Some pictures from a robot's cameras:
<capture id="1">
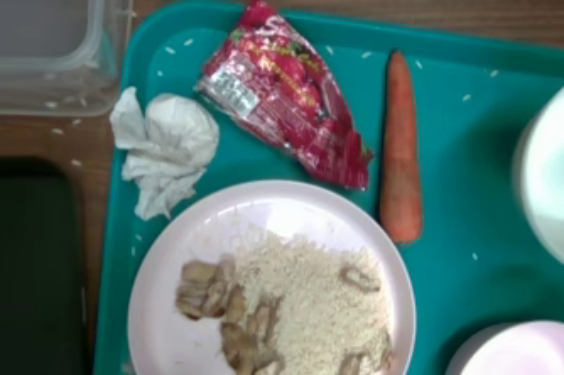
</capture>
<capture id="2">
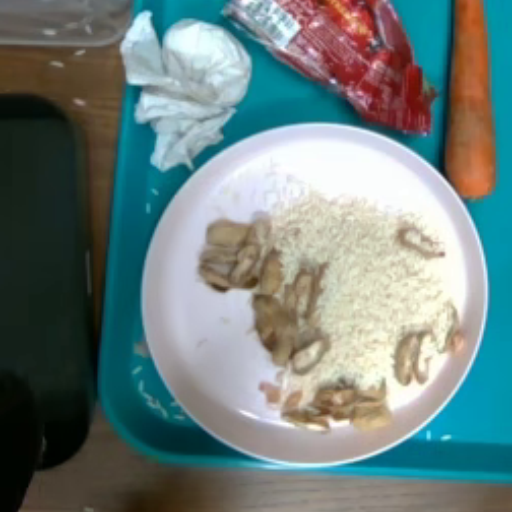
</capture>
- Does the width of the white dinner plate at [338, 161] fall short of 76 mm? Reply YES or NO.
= NO
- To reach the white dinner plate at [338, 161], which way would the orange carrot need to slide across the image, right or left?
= left
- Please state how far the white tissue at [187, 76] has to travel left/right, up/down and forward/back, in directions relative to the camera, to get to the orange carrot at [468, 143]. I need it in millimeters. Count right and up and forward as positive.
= (+145, -33, +24)
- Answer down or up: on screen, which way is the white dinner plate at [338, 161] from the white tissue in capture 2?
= down
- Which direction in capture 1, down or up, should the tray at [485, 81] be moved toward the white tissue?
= down
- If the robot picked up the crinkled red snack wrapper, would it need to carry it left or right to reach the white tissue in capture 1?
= left
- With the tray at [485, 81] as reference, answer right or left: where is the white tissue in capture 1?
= left
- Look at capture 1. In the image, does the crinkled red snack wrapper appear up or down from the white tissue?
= up
